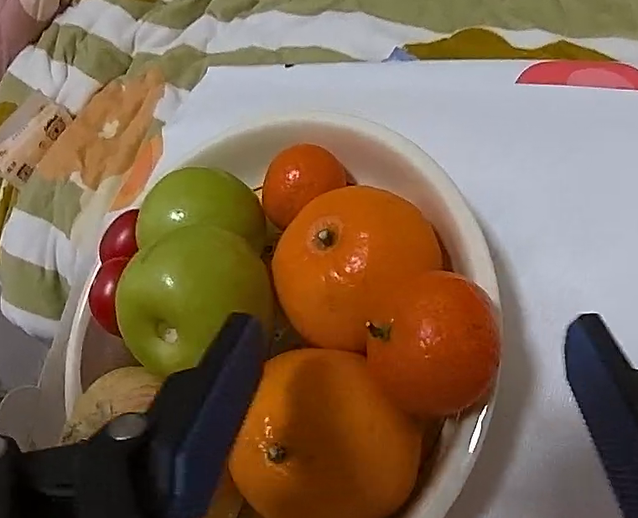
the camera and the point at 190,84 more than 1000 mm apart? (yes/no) No
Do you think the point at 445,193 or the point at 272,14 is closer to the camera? The point at 445,193
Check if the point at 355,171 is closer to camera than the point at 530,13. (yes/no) Yes
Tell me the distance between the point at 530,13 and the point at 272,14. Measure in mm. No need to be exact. 359 mm
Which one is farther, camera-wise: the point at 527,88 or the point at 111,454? The point at 527,88
